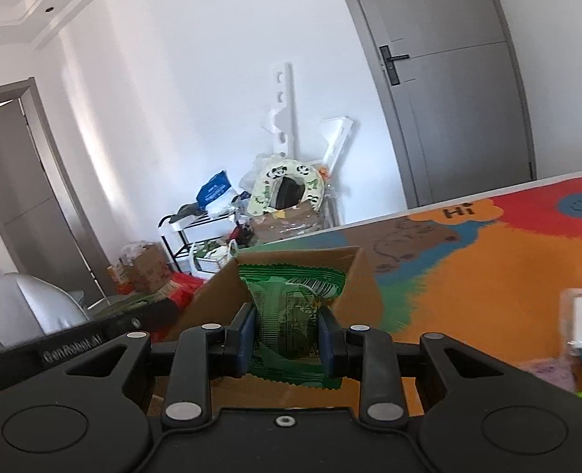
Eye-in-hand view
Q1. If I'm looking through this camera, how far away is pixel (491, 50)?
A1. roughly 1.46 m

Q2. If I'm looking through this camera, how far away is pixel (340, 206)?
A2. roughly 2.07 m

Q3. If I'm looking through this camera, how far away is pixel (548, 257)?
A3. roughly 0.33 m

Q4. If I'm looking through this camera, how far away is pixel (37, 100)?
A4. roughly 2.04 m

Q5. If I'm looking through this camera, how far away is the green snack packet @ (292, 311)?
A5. roughly 0.12 m

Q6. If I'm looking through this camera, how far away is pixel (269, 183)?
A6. roughly 1.74 m

